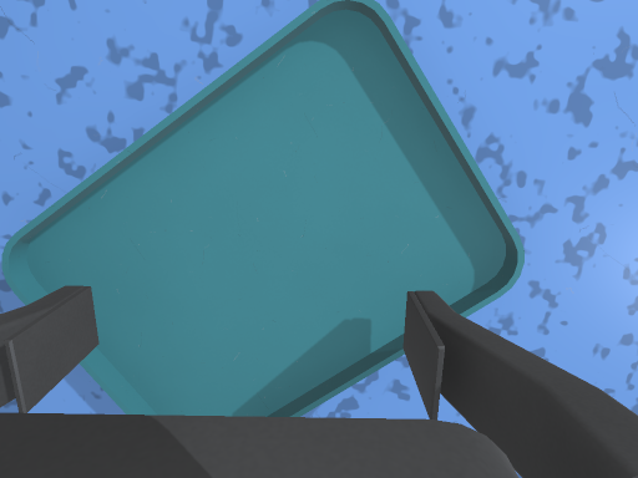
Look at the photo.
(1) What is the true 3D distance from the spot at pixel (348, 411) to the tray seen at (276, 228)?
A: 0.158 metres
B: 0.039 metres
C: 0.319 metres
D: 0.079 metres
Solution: D
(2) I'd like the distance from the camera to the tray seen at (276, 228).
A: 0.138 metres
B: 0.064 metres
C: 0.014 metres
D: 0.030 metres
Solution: A
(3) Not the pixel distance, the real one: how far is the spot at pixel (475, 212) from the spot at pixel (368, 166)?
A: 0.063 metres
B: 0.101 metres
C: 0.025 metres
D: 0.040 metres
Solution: D
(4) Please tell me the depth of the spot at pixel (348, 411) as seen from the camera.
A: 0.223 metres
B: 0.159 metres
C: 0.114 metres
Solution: B
